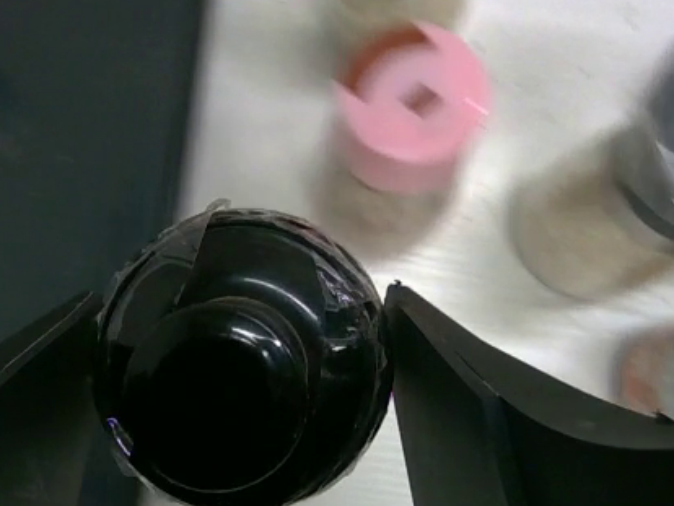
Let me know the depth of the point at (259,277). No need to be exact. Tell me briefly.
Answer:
The point at (259,277) sits 117mm from the camera.
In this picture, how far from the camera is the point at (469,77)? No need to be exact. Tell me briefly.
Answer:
The point at (469,77) has a depth from the camera of 200mm.
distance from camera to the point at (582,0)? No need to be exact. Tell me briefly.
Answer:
The distance from the camera to the point at (582,0) is 325mm.
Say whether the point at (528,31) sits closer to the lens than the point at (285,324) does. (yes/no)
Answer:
no
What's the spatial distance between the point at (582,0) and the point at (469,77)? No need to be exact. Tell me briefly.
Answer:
Between the point at (582,0) and the point at (469,77), the distance is 165mm.
